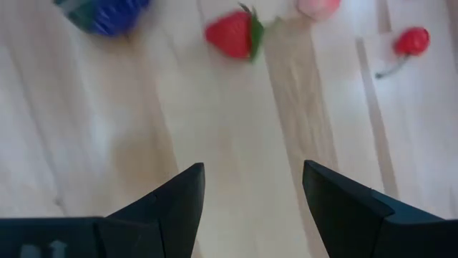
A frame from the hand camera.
Is it wrong to say the cherry seen at 411,41 isn't to the right of the strawberry seen at 232,34? Answer: Yes.
Stitching this image onto the right end of a panorama, would the cherry seen at 411,41 sit nearer the stitch line than the far edge? Answer: No.
